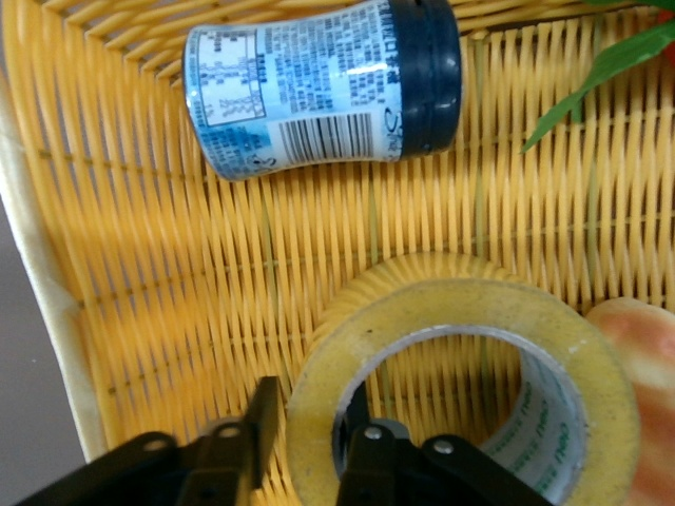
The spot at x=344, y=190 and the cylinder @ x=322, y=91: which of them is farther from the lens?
the spot at x=344, y=190
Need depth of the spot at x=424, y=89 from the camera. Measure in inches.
4.4 inches
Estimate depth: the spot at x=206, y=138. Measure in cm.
12.0 centimeters
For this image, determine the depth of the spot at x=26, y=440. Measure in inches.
8.1 inches
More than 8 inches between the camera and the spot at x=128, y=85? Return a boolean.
false
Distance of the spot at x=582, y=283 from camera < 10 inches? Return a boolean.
true
